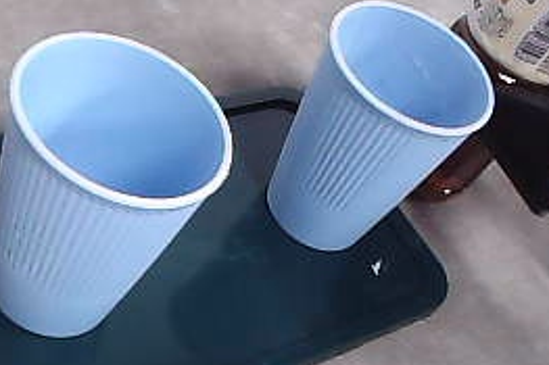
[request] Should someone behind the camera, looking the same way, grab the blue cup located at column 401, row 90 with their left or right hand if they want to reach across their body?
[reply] Left.
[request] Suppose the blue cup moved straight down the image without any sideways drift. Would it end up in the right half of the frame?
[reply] Yes.
